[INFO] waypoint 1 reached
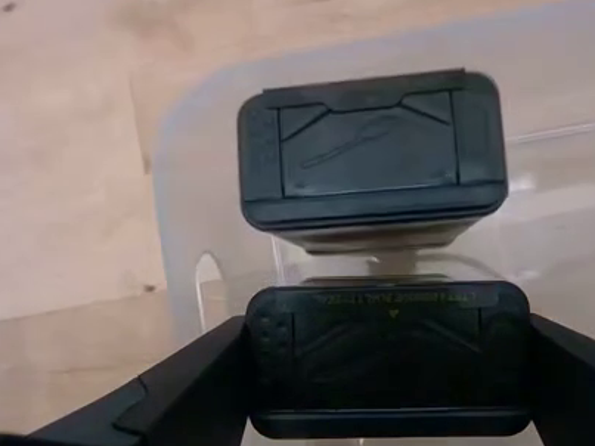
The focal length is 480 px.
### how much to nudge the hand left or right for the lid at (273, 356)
2 cm left

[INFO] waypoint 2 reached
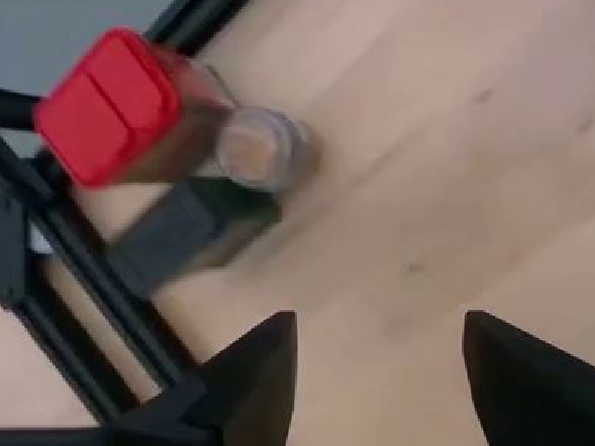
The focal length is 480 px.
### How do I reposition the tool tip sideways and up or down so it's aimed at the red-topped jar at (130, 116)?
10 cm left; 4 cm up

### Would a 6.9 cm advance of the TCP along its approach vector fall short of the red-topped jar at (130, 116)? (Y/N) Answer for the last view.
Y

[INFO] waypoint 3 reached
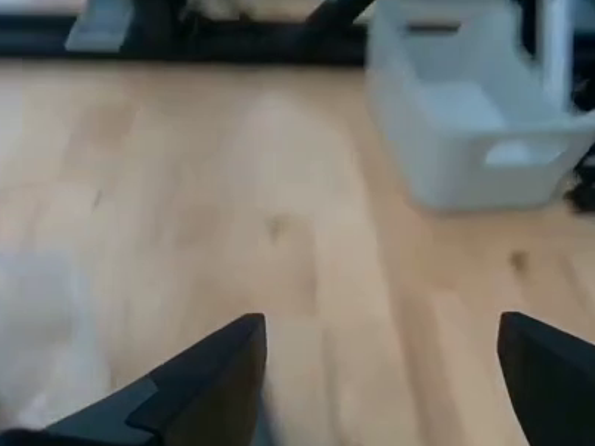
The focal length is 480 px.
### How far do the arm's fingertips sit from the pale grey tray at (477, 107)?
42 cm

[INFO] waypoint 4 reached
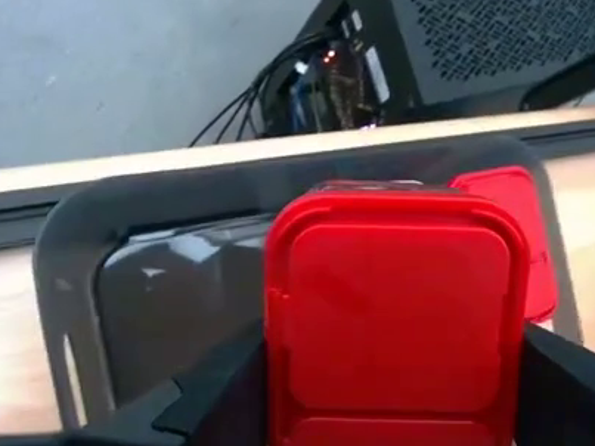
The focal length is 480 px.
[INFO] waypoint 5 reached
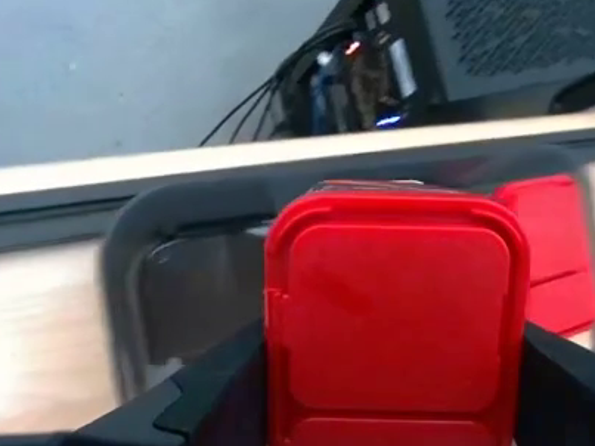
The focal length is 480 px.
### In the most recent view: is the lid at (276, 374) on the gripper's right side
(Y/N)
N

